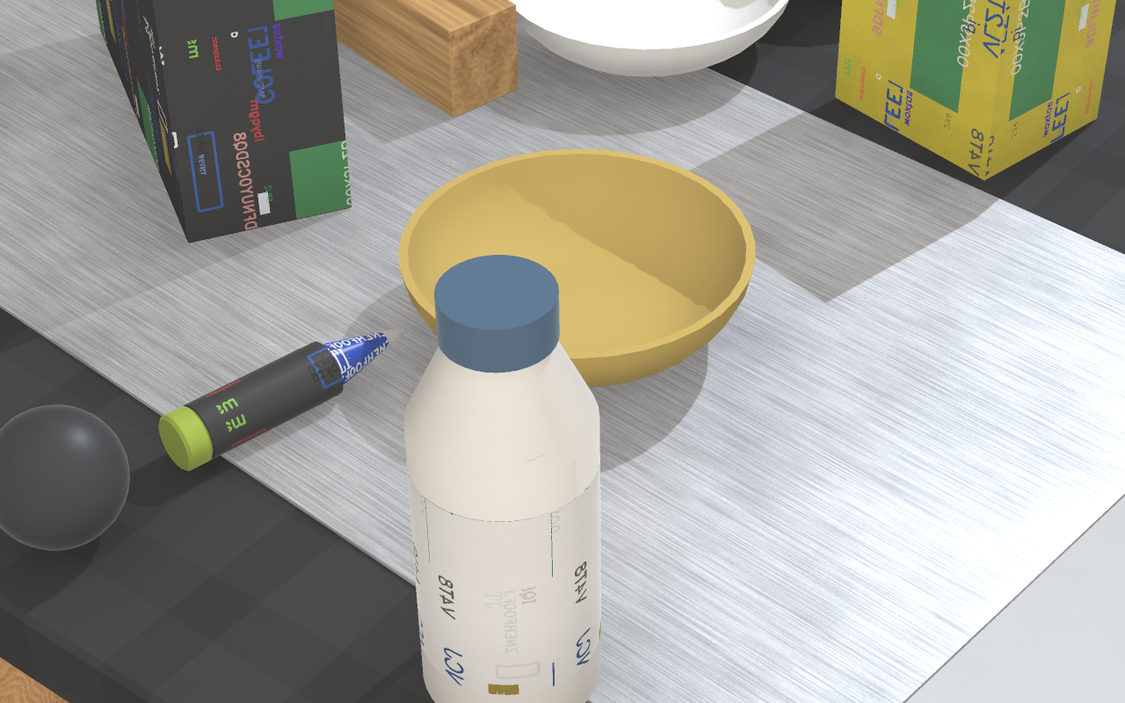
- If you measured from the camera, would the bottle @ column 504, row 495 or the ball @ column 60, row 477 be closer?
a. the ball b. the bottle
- b
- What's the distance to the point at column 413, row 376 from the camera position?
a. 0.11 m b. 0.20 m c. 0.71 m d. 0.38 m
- c
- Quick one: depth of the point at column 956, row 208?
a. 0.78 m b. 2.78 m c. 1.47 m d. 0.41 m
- a
